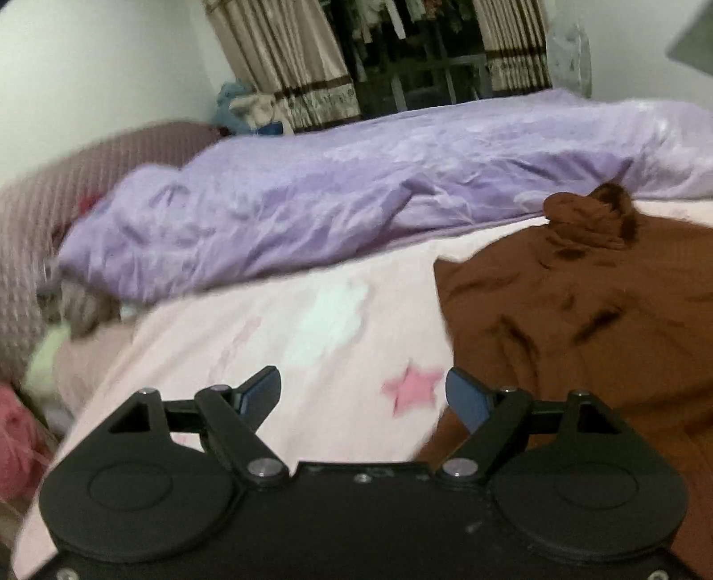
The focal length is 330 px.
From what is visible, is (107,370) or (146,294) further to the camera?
(146,294)

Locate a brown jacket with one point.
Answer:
(575, 312)

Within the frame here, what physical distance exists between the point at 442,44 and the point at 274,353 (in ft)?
10.79

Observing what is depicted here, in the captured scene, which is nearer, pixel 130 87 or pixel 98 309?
pixel 98 309

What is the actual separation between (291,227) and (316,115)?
1902 mm

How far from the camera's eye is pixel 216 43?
1957 mm

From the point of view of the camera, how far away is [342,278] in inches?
16.95

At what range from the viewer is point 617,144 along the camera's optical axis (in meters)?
0.41

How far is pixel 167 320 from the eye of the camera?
47.9 centimetres

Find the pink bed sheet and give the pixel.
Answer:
(312, 321)

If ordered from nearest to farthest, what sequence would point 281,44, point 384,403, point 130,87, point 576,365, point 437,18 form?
point 576,365 → point 384,403 → point 130,87 → point 281,44 → point 437,18

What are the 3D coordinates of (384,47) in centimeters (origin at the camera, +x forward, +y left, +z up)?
(246.0, -23.5, 221.0)

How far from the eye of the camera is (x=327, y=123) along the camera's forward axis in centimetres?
206.3

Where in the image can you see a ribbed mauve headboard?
(49,201)

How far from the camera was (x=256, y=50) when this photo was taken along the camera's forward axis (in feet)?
6.09

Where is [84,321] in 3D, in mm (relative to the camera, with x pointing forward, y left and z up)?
(551, 599, -68)

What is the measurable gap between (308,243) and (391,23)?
280.2cm

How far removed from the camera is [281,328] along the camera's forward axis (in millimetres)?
381

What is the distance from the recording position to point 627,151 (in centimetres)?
37.5

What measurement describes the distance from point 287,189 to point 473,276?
45.6 cm
